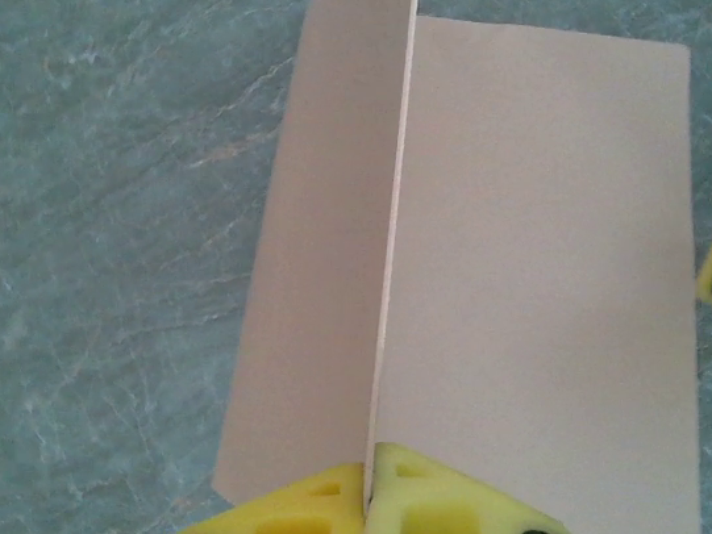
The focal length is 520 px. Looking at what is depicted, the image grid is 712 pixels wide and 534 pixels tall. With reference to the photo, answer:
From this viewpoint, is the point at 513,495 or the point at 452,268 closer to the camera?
the point at 513,495

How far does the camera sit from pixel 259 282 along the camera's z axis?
0.305 meters

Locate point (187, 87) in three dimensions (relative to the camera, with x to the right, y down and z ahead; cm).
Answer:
(-11.2, -12.0, 34.8)

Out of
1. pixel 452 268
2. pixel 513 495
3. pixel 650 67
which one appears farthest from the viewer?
pixel 650 67

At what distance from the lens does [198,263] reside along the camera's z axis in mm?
312

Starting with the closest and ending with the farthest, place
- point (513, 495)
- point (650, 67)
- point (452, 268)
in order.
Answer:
1. point (513, 495)
2. point (452, 268)
3. point (650, 67)

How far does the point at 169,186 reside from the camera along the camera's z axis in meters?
0.328

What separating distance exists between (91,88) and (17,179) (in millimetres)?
77

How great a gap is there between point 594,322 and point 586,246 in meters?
0.046

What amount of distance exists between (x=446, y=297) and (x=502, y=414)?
0.071 m

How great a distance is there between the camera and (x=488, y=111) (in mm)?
330

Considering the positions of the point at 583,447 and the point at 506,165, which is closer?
the point at 583,447

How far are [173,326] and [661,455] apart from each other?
0.914ft

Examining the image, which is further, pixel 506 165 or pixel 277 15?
pixel 277 15

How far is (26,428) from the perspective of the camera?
0.288 metres

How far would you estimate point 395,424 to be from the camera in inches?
10.86

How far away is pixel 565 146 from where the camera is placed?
32.1cm

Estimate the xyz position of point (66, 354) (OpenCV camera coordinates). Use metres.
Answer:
(-0.169, 0.051, 0.300)

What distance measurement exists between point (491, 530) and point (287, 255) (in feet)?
0.832

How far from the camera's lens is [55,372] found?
297 millimetres

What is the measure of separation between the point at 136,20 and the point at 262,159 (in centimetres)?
14.7

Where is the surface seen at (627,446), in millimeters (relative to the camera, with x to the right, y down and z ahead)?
(144, 96, 269)

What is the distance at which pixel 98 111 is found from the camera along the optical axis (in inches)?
13.64
